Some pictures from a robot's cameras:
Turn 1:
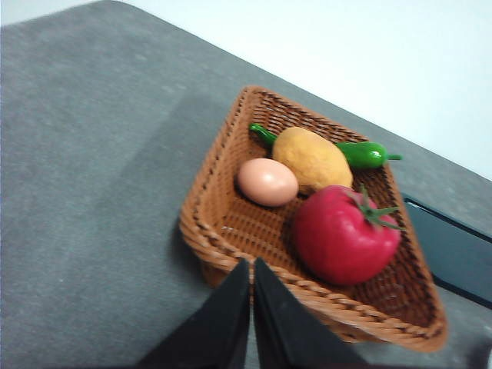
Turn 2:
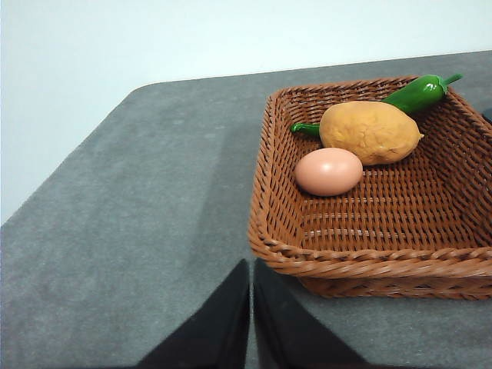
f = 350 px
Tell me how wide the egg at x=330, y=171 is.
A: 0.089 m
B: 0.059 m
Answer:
B
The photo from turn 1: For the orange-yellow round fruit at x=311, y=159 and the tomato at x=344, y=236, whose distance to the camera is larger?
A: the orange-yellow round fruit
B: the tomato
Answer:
A
